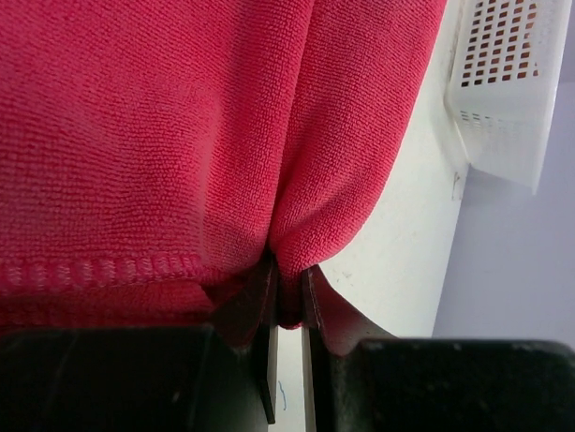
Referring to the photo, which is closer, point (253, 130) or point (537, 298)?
point (253, 130)

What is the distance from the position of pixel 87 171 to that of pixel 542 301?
68.1 centimetres

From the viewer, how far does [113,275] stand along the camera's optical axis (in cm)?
7.3

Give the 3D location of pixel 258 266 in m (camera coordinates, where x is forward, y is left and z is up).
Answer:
(0.131, 0.010, -0.018)

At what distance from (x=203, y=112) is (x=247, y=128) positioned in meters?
0.018

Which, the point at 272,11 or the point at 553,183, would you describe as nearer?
the point at 272,11

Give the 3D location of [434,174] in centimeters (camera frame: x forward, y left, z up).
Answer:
(44.7, -18.0, 5.0)

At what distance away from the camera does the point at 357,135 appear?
0.129 meters

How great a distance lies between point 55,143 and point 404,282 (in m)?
0.382

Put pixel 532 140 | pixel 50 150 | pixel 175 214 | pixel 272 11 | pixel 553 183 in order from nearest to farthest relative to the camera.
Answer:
pixel 50 150
pixel 175 214
pixel 272 11
pixel 532 140
pixel 553 183

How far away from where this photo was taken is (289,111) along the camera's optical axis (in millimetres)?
125

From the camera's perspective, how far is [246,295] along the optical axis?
0.102 metres

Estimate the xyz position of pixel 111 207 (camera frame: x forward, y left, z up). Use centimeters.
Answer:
(7.5, 3.6, 0.2)

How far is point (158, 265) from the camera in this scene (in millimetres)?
82

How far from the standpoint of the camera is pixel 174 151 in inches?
3.59

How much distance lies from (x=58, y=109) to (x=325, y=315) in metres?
0.071

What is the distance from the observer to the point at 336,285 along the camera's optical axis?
247 millimetres

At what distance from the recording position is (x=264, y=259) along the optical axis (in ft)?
0.459

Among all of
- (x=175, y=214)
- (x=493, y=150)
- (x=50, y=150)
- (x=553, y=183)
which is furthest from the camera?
(x=553, y=183)

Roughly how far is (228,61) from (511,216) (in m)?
0.665

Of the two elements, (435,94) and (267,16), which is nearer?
(267,16)

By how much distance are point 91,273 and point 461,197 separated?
673 millimetres

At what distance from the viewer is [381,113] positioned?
13.1 centimetres
